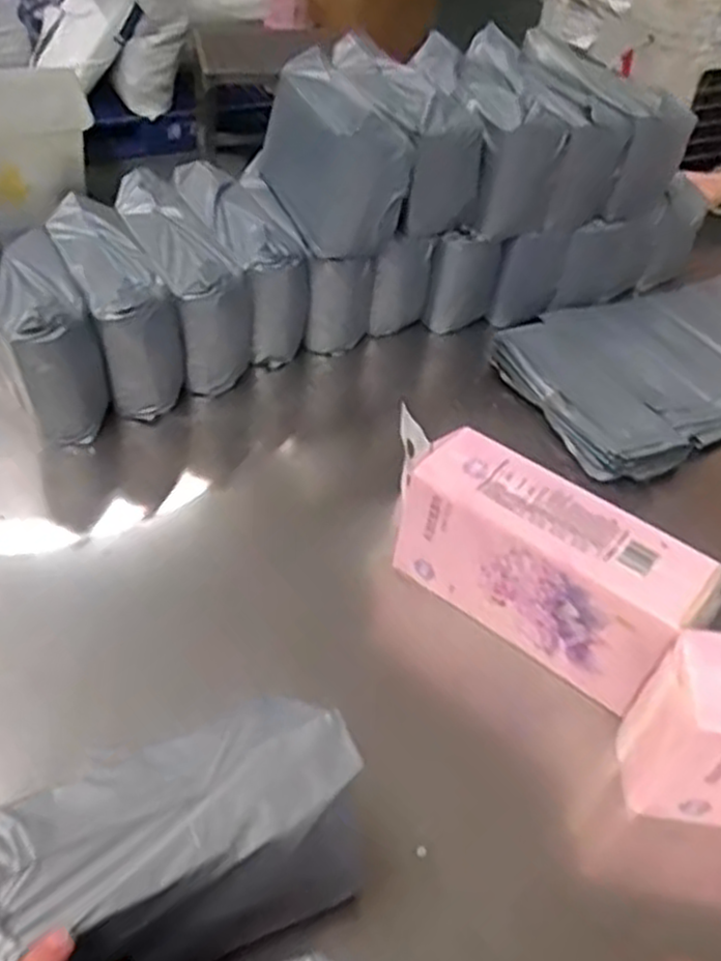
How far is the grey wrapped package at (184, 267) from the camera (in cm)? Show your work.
Edge pixels: (142, 167), (230, 389)
True size ~ 29.1 cm
Size in pixels = sqrt((230 - 142)**2 + (389 - 167)**2) = 239 px
Focal length ~ 820 px
Depth = focal length * true size / size in pixels = 820 * 29.1 / 239 = 99.8 cm
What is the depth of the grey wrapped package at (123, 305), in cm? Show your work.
Edge pixels: (72, 192), (159, 416)
True size ~ 27.6 cm
Size in pixels = sqrt((159 - 72)**2 + (416 - 192)**2) = 240 px
Depth = focal length * true size / size in pixels = 820 * 27.6 / 240 = 94.3 cm
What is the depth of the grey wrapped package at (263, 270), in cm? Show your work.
Edge pixels: (201, 161), (291, 361)
True size ~ 27.7 cm
Size in pixels = sqrt((291 - 201)**2 + (361 - 161)**2) = 219 px
Depth = focal length * true size / size in pixels = 820 * 27.7 / 219 = 103.7 cm
